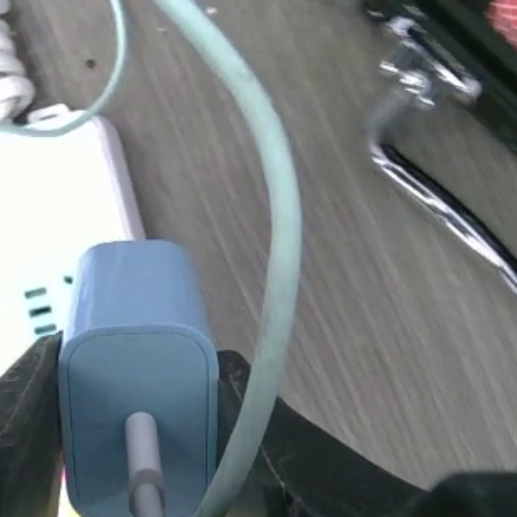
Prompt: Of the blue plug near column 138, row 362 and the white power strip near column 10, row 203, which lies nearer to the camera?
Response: The blue plug

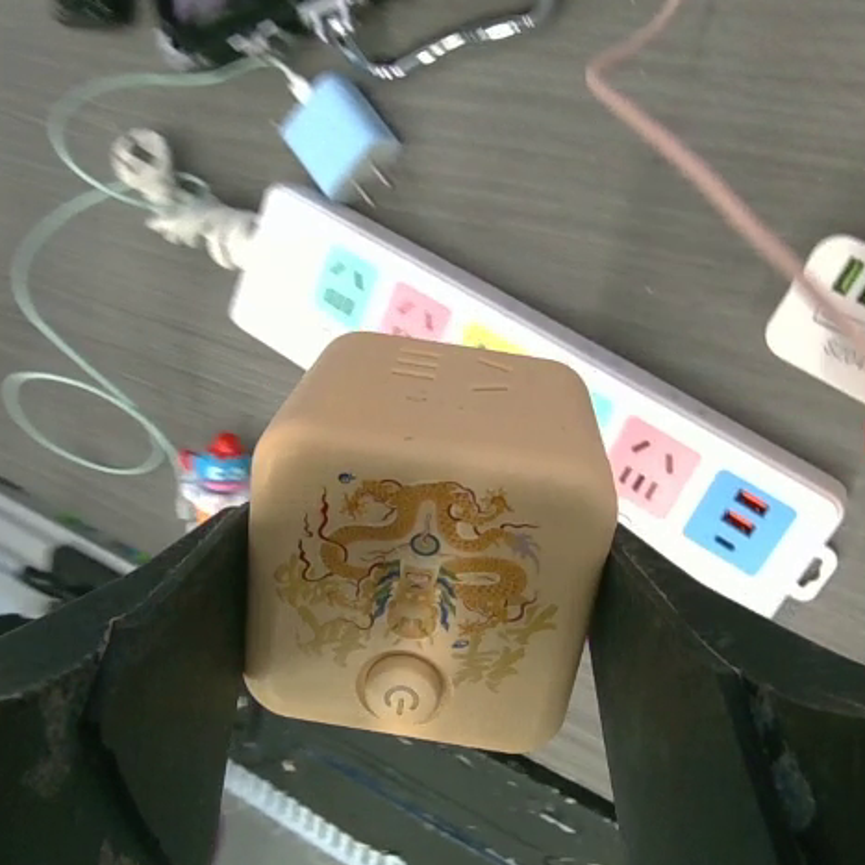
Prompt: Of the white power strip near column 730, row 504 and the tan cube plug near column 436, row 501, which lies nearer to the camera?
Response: The tan cube plug

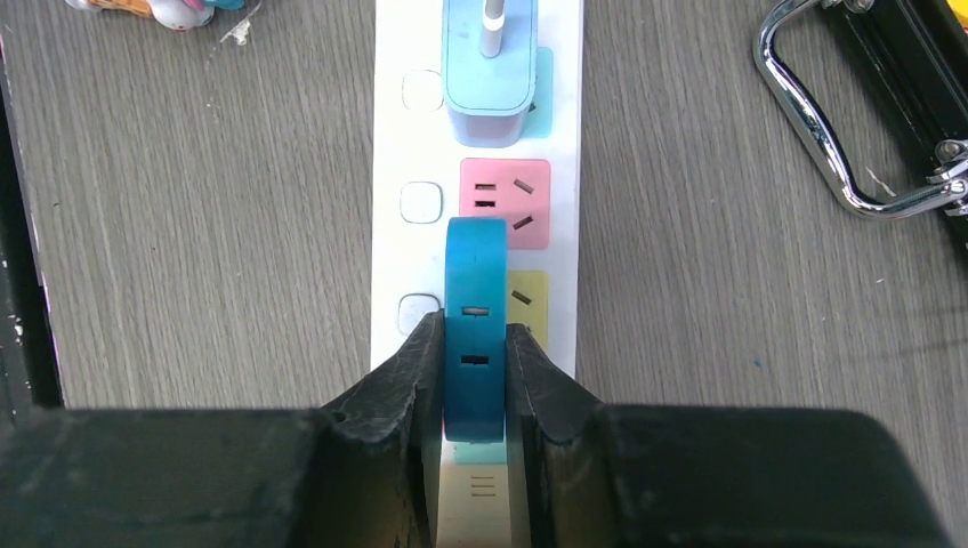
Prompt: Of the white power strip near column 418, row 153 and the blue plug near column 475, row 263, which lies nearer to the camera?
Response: The blue plug

